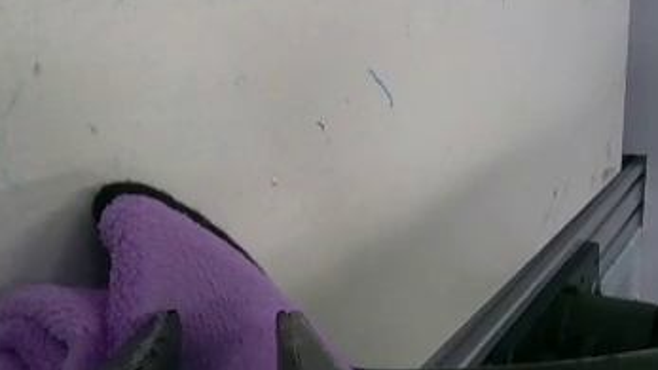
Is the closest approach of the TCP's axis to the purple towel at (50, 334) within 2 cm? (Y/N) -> N
